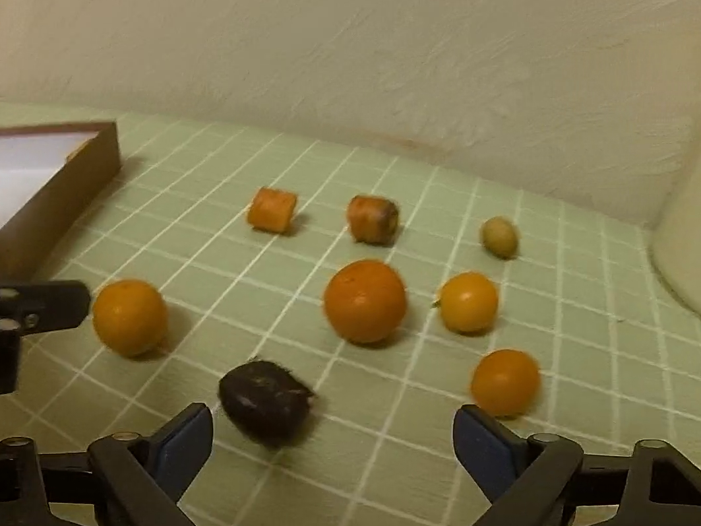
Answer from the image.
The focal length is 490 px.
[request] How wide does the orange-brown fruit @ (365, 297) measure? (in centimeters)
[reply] approximately 4.2 centimeters
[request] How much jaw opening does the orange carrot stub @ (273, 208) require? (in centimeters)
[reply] approximately 3.0 centimeters
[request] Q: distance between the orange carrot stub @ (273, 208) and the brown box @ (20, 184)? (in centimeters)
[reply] approximately 26.0 centimeters
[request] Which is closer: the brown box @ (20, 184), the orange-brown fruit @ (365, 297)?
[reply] the orange-brown fruit
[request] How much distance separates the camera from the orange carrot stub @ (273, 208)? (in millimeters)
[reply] approximately 320 millimeters
